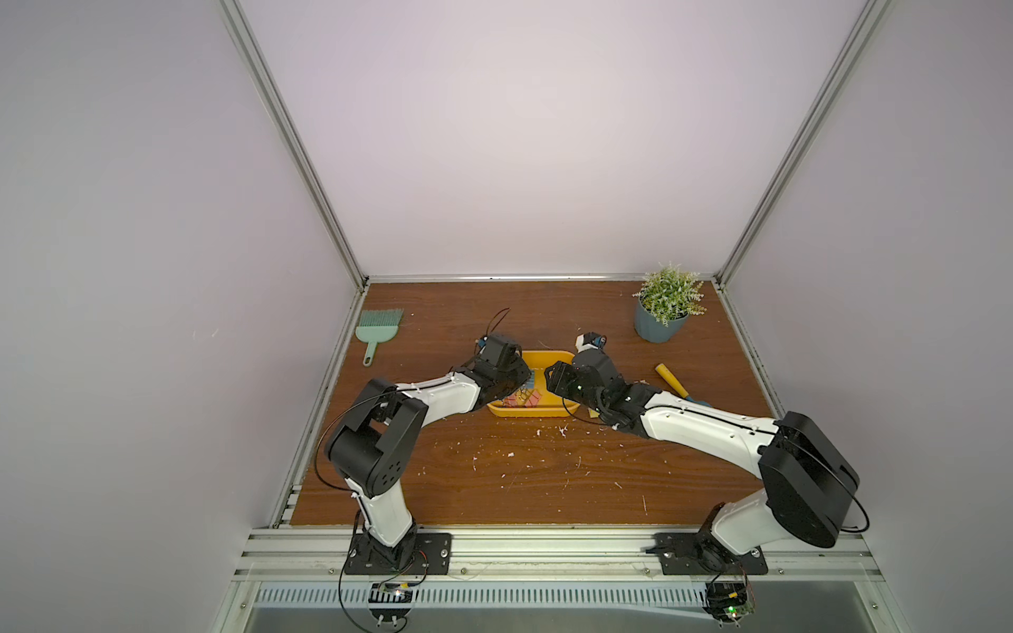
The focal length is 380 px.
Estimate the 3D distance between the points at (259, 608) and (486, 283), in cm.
89.2
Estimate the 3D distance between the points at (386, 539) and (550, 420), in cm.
43.9
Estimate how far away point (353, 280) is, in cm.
124.9
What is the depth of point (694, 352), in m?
1.070
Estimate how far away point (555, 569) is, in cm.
73.8
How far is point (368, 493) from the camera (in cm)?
48.7
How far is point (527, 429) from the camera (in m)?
0.915
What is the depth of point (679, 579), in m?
0.718
